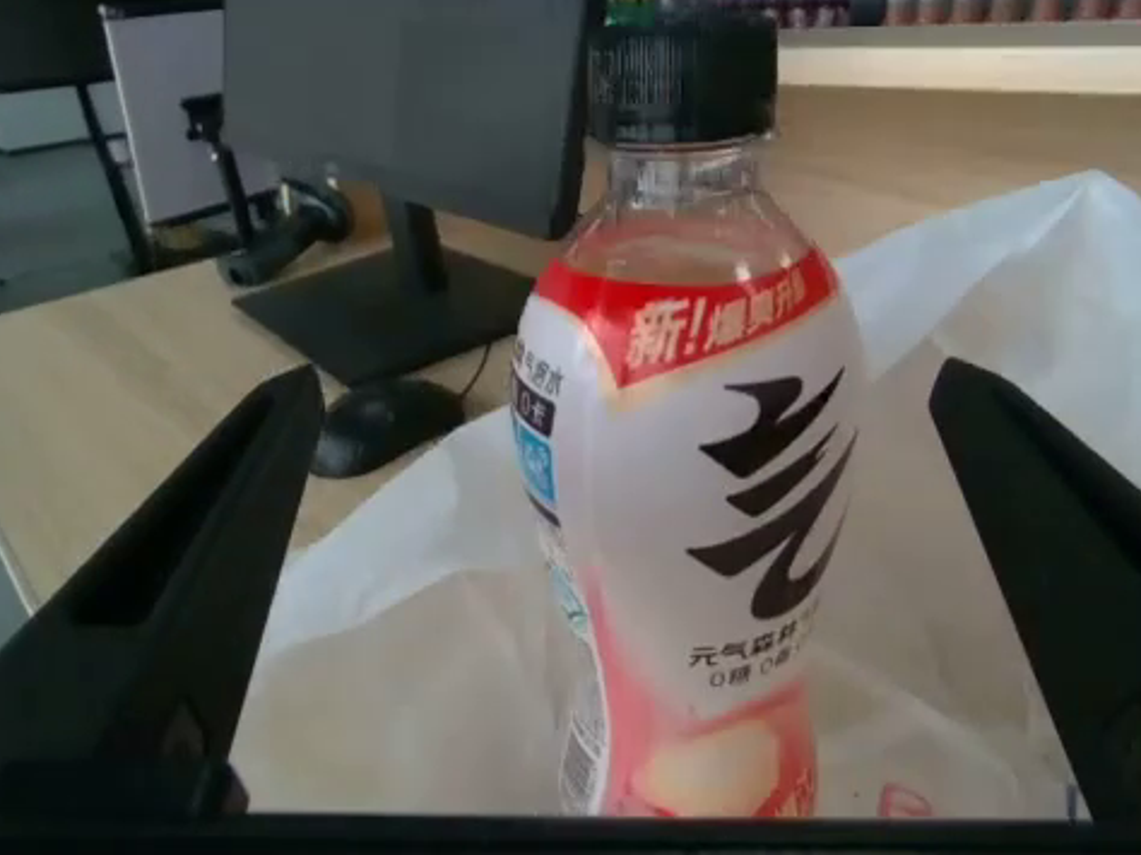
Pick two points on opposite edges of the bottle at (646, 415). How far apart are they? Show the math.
Physical span ≈ 5.5 cm
Edge pixels: (513, 415), (853, 415)
Span in pixels = 853 - 513 = 340 px
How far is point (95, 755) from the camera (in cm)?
6.3
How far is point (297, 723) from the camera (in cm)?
19.8
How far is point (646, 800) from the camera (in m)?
0.161
